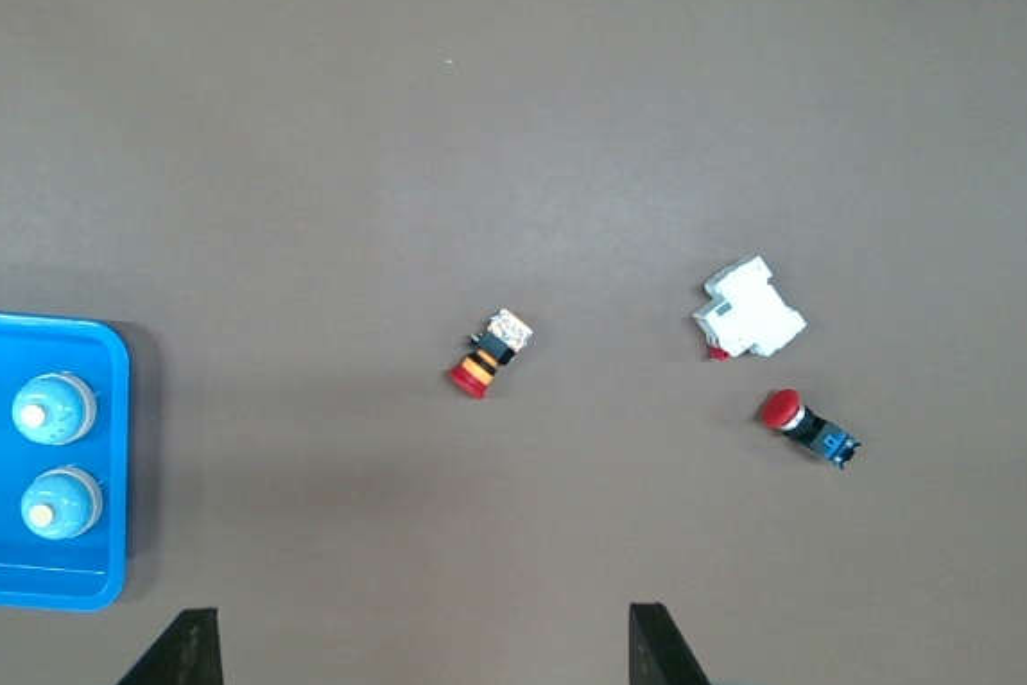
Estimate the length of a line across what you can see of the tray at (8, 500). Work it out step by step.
True span ≈ 26.1 cm
Endpoints: (6, 603), (12, 315)
Span in the image = √((12 - 6)² + (603 - 315)²) = 288 px
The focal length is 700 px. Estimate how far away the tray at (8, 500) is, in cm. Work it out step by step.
Distance = focal length · true span / span in the image = 700 · 26.1 / 288 = 63.4 cm
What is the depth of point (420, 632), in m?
0.652
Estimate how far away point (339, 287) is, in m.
0.615
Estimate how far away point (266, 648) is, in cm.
65.5
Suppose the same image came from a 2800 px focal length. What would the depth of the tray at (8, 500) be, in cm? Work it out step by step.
Distance = focal length · true span / span in the image = 2800 · 26.1 / 288 = 253.8 cm
